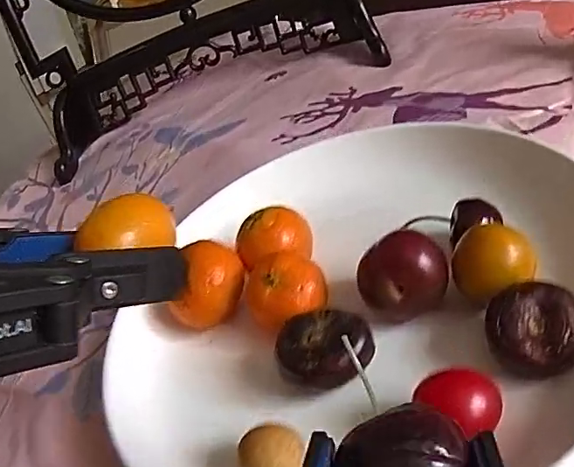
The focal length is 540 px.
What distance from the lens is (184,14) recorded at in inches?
21.89

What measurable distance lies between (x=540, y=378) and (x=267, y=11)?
1.631 ft

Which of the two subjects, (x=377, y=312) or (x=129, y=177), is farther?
(x=129, y=177)

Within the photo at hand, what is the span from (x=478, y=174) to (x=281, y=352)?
0.492 feet

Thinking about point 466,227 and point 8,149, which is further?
point 8,149

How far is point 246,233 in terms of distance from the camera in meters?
0.27

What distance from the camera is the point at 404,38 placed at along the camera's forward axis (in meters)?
0.57

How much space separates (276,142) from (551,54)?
0.853 feet

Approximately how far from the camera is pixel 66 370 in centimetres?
30.6

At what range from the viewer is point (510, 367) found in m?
0.19

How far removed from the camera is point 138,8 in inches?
21.54

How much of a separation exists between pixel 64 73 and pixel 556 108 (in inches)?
20.71

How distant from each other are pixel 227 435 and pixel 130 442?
43 millimetres

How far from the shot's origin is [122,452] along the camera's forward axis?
0.20m

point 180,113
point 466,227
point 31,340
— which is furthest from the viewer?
point 180,113

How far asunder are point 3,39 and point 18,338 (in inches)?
61.65

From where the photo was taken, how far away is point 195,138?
497 mm

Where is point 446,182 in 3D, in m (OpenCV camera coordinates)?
(0.089, -0.030, 0.295)

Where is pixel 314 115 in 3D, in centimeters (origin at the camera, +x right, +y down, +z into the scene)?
(2.1, -10.1, 45.4)

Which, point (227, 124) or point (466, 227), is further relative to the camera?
point (227, 124)

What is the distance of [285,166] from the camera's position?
0.33 meters

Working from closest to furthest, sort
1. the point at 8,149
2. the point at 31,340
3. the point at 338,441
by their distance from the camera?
the point at 31,340 < the point at 338,441 < the point at 8,149

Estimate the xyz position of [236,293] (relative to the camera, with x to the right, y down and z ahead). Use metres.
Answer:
(-0.025, 0.029, 0.263)
